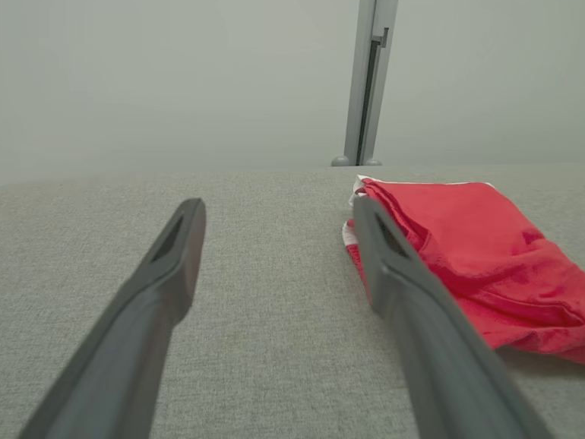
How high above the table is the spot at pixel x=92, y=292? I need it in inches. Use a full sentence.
Relative to the table, the height of the spot at pixel x=92, y=292 is 0.0 inches.
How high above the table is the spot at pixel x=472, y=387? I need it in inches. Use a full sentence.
Relative to the table, the height of the spot at pixel x=472, y=387 is 5.8 inches.
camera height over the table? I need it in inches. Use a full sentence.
The camera is 7.9 inches above the table.
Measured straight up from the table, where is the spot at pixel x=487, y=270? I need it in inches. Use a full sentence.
The spot at pixel x=487, y=270 is 2.0 inches above the table.
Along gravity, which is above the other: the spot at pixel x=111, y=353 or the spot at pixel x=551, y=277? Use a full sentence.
Of the spot at pixel x=111, y=353 and the spot at pixel x=551, y=277, the spot at pixel x=111, y=353 is higher.
